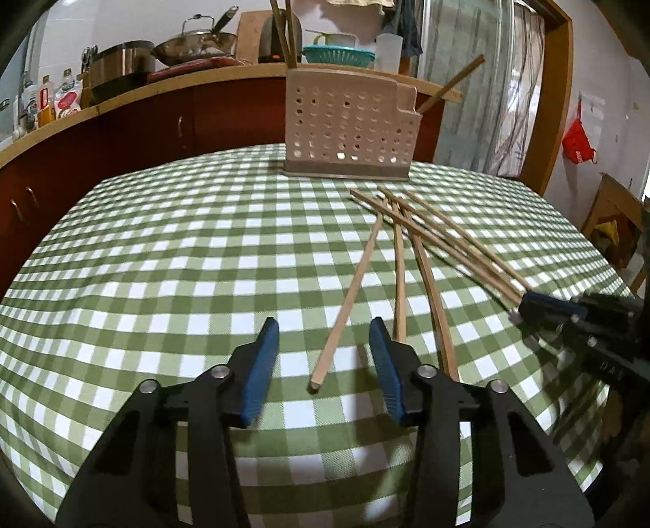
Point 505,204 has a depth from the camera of 0.343 metres.
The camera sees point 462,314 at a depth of 0.156 metres.
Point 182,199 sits 0.261 metres from the camera.
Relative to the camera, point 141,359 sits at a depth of 0.111 metres.
